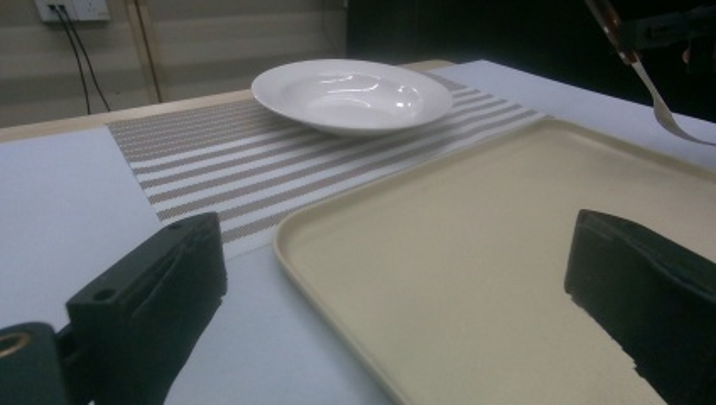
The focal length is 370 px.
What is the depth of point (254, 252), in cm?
22.9
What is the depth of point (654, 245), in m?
0.071
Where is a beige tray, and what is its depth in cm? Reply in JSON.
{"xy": [424, 257], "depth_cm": 23.3}
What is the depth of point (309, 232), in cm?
24.3
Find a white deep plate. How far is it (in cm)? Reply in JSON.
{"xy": [352, 97], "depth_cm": 44.3}
